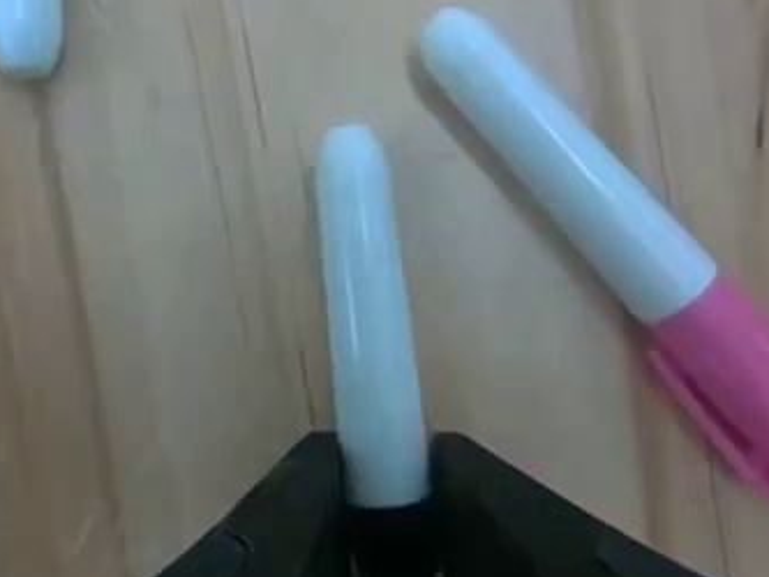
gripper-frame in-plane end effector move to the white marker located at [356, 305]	left: 0.5 centimetres / up: 2.7 centimetres
